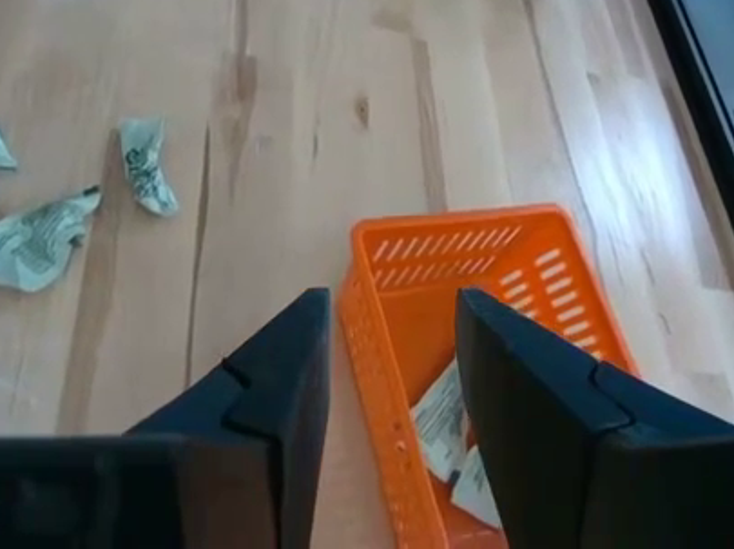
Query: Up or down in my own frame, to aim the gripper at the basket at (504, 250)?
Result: Move the gripper down.
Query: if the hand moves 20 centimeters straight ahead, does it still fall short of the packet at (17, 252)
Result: no
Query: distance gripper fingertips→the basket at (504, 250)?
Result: 18.7 centimeters, roughly.
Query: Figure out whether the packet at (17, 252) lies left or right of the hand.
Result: The answer is left.
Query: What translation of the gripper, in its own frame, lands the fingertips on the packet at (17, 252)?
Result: You'd move 13.8 centimeters to the left, 3.6 centimeters down and 11.1 centimeters forward.
